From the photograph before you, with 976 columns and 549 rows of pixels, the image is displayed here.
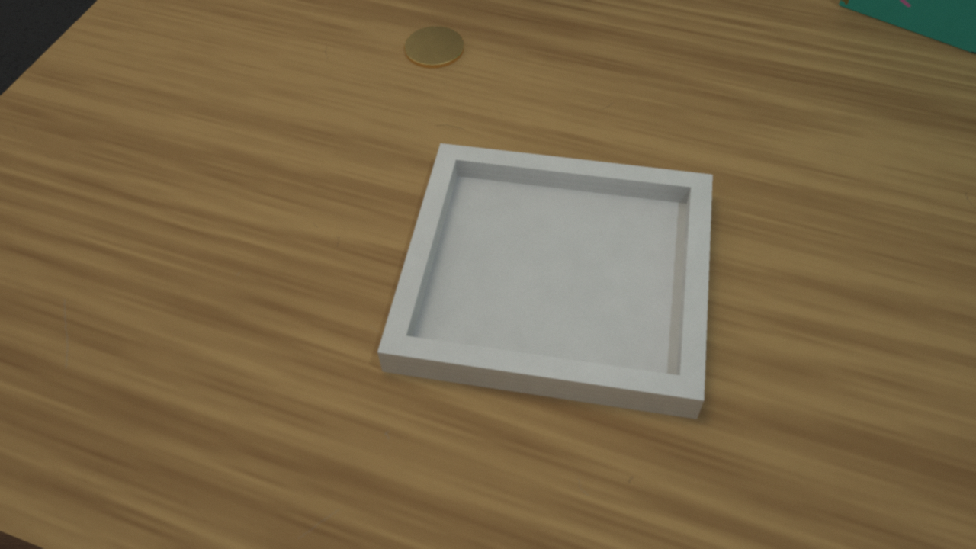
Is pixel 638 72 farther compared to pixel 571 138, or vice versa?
pixel 638 72

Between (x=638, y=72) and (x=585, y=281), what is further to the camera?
(x=638, y=72)

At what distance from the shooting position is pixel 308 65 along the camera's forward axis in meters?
0.33

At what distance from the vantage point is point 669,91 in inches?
12.56

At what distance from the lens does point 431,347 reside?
24.2 centimetres

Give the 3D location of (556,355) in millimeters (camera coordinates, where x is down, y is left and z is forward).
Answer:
(24, -20, 249)

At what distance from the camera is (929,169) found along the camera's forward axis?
29.3 cm

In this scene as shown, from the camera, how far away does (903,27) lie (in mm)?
336

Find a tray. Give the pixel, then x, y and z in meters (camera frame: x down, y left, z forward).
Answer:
[557, 280], at (0.002, -0.022, 0.265)

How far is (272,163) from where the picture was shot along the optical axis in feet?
0.99

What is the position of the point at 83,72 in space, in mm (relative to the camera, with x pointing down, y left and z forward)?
(-80, 159, 334)

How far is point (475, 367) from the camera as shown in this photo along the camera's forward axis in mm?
238

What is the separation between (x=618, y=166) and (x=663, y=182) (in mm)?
16

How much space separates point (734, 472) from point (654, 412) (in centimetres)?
2.7

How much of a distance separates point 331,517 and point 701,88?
0.20 m

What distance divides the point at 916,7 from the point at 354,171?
0.736 feet

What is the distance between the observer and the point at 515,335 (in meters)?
0.25

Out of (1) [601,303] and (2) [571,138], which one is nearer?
(1) [601,303]
